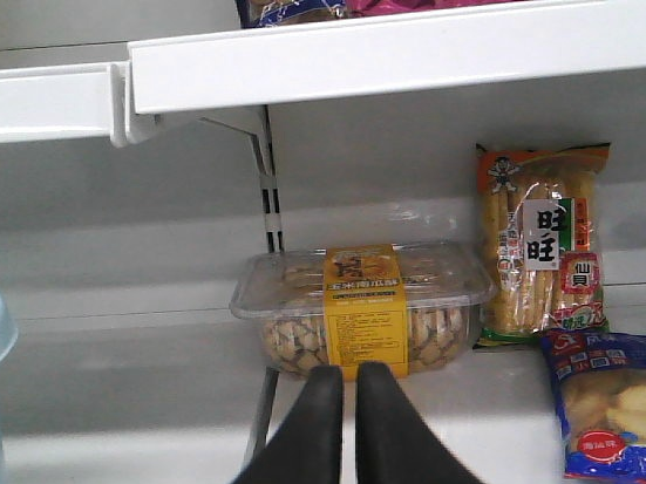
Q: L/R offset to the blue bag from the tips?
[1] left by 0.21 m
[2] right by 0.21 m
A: [2]
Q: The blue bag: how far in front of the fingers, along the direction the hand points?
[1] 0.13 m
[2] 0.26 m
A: [2]
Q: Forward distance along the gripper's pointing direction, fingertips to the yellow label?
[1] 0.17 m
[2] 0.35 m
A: [2]
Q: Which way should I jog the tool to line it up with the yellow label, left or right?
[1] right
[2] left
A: [1]
